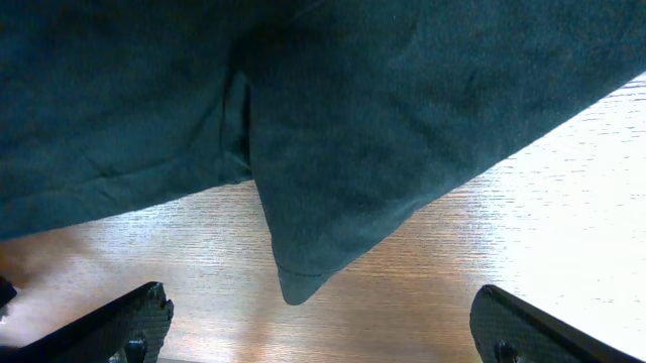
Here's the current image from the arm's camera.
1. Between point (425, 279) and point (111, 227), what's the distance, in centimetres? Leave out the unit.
23
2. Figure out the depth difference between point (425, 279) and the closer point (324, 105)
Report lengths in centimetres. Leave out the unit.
5
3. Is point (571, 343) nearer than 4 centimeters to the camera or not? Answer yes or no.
no
